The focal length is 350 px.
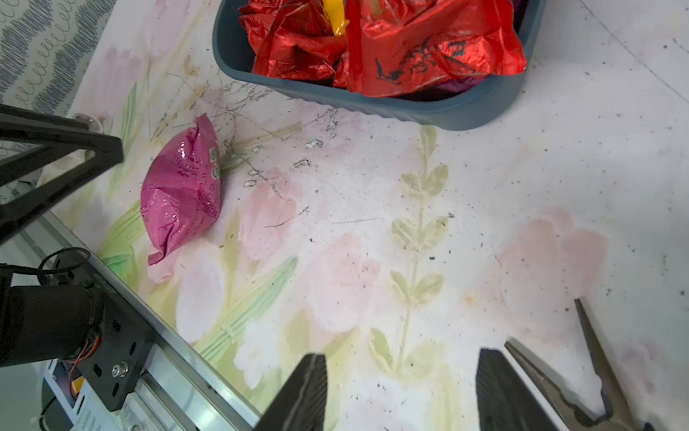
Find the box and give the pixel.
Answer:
(389, 107)

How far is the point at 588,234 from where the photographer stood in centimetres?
18.1

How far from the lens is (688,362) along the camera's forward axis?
0.504ft

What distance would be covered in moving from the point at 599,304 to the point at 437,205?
0.106 m

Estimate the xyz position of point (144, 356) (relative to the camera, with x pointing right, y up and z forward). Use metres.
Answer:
(-0.176, -0.115, 0.366)

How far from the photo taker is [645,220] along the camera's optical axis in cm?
16.7

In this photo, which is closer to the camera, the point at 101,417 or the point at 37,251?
the point at 101,417

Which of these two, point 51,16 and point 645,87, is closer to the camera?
point 645,87

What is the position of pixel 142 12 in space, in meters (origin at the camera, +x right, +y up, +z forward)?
(-0.271, 0.259, 0.496)

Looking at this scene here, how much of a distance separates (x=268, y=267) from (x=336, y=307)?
0.073 meters

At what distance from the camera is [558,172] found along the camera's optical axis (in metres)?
0.193

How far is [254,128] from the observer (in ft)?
1.122

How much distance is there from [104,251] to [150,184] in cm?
17.0

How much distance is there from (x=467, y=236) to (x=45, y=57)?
0.651 meters

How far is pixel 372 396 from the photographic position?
24.3cm

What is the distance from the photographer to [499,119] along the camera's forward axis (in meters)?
0.215

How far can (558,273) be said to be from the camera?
188 millimetres

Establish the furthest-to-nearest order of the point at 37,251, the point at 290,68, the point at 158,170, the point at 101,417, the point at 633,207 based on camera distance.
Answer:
the point at 37,251 → the point at 101,417 → the point at 158,170 → the point at 290,68 → the point at 633,207
